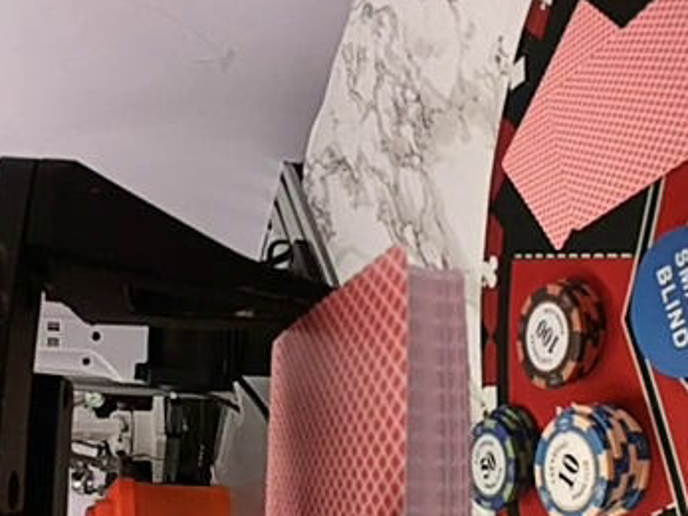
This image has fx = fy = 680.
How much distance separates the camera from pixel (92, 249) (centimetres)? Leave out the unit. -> 12.9
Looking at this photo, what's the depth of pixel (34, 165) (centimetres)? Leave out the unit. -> 12.6
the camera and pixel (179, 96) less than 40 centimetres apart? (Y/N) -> N
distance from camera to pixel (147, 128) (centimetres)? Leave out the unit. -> 65.2
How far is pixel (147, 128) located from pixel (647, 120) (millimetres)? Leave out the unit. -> 530
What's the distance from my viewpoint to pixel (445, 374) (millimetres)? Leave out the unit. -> 109
